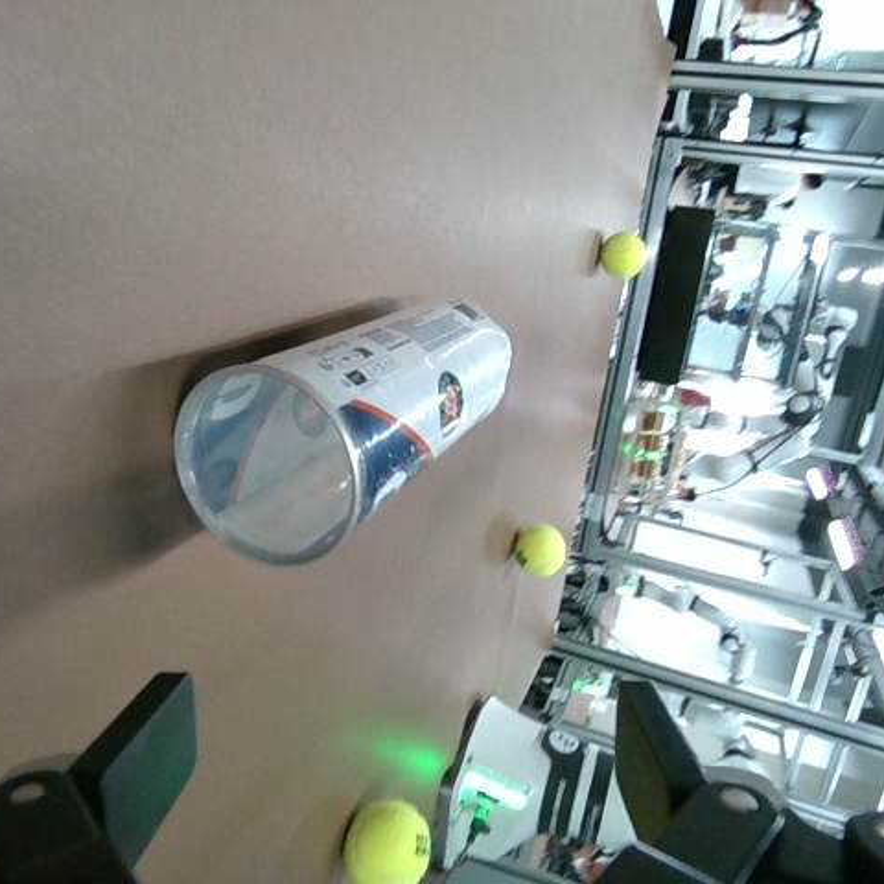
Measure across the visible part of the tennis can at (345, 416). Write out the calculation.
Actual size ≈ 7.1 cm
Edge pixels: (321, 339), (375, 507)
Size in the image = √((375 - 321)² + (507 - 339)²) = 176 px
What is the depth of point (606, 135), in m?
0.915
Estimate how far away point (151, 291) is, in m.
0.237
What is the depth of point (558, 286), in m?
0.852
